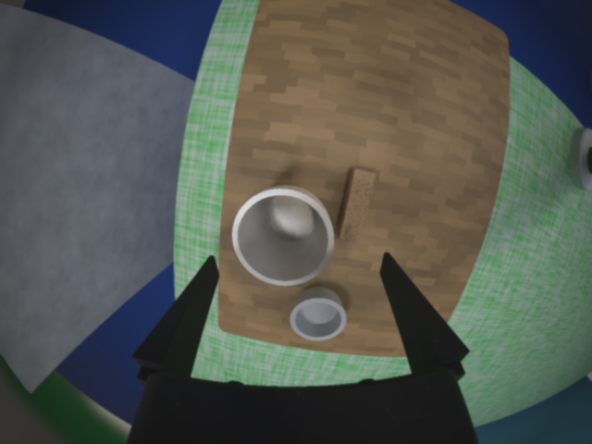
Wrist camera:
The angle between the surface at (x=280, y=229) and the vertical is 90 deg.
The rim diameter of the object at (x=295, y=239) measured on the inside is 57 millimetres.
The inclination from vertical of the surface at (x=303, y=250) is 11 deg.
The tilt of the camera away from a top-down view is 16 deg.
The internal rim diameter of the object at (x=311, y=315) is 43 millimetres.
